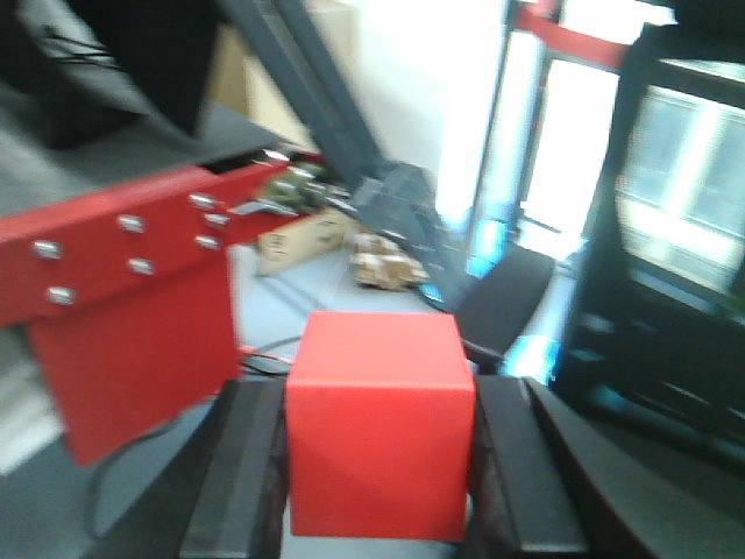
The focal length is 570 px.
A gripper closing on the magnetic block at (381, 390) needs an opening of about 3.2 cm.
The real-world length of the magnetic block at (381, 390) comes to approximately 4.5 cm.
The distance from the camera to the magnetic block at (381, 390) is 9.7 cm.
